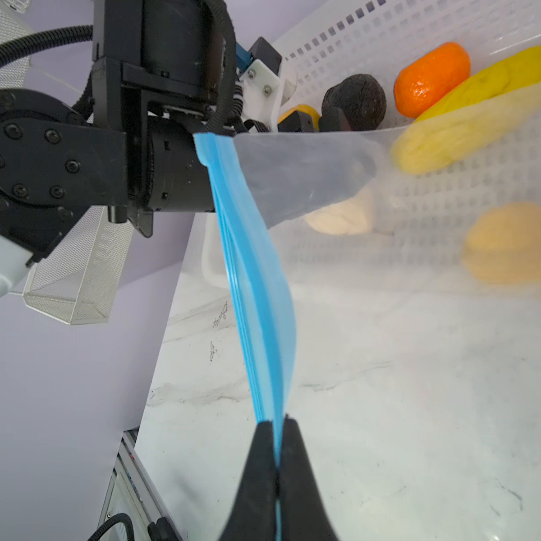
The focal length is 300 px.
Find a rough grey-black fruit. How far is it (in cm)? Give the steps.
Position in the image: (359, 94)
Edges: (334, 86), (384, 116)
Size in the image = sqrt((384 - 334)^2 + (116 - 86)^2) = 58 px
Physical size: about 6.0 cm
Depth = focal length * physical size / size in the image = 300 * 6.0 / 58 = 31.0 cm
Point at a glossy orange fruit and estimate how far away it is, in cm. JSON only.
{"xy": [440, 70], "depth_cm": 25.2}
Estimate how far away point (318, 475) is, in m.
0.308
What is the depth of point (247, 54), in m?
0.221
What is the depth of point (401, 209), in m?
0.301
